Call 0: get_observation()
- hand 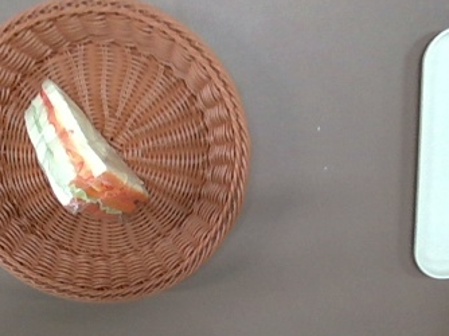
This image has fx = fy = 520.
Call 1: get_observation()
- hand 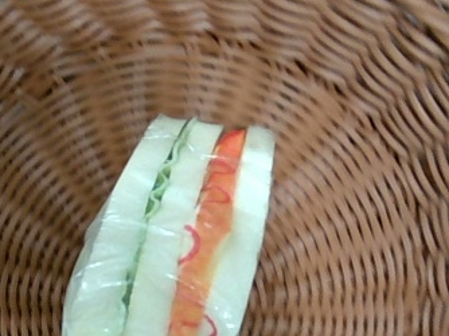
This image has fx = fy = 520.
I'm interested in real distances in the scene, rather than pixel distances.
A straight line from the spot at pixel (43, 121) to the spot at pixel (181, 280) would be 11.3 cm long.
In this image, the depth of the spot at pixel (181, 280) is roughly 13.8 cm.
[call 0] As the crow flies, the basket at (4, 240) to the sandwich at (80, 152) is 15.0 cm.
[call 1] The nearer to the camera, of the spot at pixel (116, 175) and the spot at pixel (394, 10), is the spot at pixel (394, 10).
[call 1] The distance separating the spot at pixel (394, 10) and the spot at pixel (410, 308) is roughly 12.5 cm.
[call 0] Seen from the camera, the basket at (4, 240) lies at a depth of 50.7 cm.
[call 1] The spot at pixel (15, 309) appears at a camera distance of 21.7 cm.
